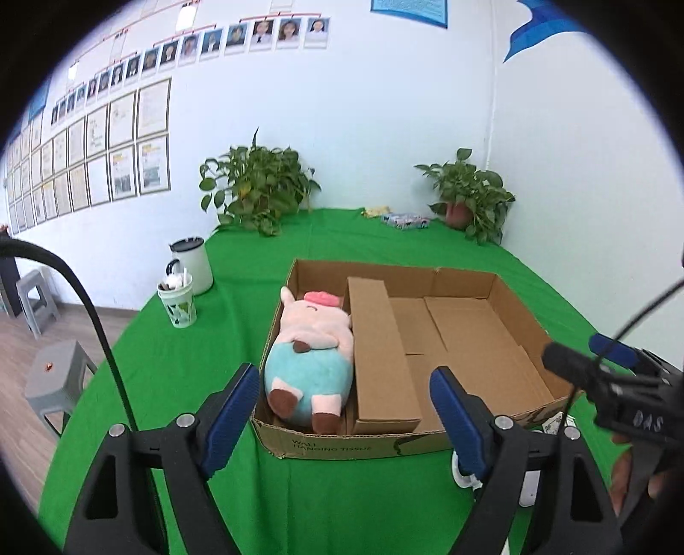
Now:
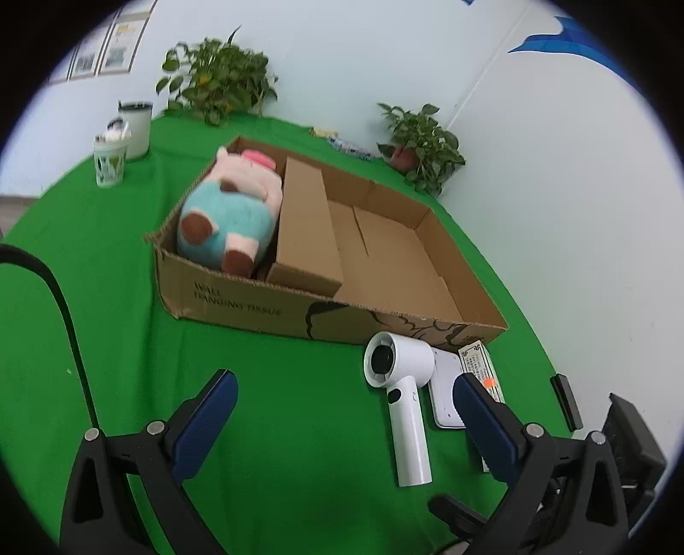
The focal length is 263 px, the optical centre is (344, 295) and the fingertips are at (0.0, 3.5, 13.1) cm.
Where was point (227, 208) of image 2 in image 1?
[305, 372]
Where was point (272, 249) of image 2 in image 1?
[354, 391]
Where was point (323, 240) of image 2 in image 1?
[398, 378]
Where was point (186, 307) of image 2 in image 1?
[287, 452]
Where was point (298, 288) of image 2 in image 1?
[382, 433]
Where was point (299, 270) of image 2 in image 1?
[381, 420]
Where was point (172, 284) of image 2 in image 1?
[272, 440]
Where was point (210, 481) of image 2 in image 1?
out of view
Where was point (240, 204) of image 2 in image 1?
[316, 364]
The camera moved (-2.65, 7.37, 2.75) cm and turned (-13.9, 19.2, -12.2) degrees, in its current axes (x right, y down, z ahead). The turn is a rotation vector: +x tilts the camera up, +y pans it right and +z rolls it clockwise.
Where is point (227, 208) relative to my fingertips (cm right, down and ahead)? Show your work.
In image 1: (305, 372)
Lens distortion: too large to triangulate
Depth by eye: about 20.2 cm
Right of the camera: about -10.1 cm
Down from the camera: about -7.6 cm
From the fingertips = (right, down, depth) - fingertips = (-10.1, -7.6, 20.2) - (0.0, 3.5, 13.1) = (-10.1, -11.1, 7.1) cm
Between the fingers? no
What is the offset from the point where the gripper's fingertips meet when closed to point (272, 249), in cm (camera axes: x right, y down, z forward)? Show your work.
In image 1: (354, 391)
Lens distortion: too large to triangulate
Depth by eye: about 24.2 cm
Right of the camera: about -6.9 cm
Down from the camera: about -4.5 cm
From the fingertips = (right, down, depth) - fingertips = (-6.9, -4.5, 24.2) - (0.0, 3.5, 13.1) = (-6.9, -8.0, 11.1) cm
Between the fingers? no
